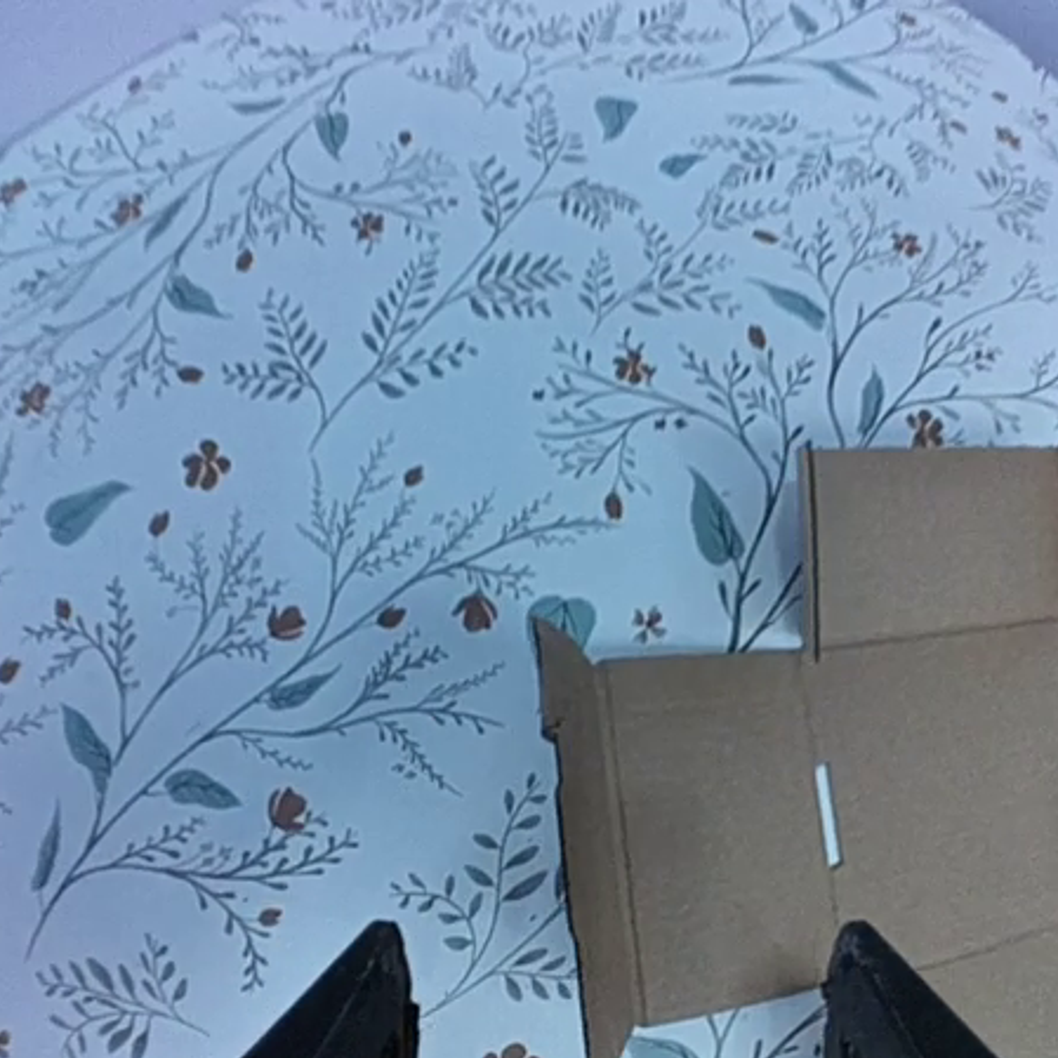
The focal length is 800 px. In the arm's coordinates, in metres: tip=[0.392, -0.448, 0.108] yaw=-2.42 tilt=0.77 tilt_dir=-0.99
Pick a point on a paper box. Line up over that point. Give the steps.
Paper box: at (1035, 741)
Where the gripper would land: (558, 890)
Offset right in the image ≈ 0.153 m
Offset up in the image ≈ 0.038 m
Image right, in the arm's axes = (cos(yaw), sin(yaw)) = (cos(-2.42), sin(-2.42)) = (-0.751, -0.661)
Image up, in the arm's axes = (-sin(yaw), cos(yaw)) = (0.661, -0.751)
Move = offset right × image right + offset up × image up = 0.153 × (-0.751, -0.661) + 0.038 × (0.661, -0.751) = (-0.090, -0.130) m
Goal = tip + move = (0.392, -0.448) + (-0.090, -0.130) = (0.302, -0.578) m
Distance to move = √((-0.090)² + (-0.130)²) = 0.158 m
Lined up before moving (within 0.02 m)? 0.158 ≥ 0.02, so no
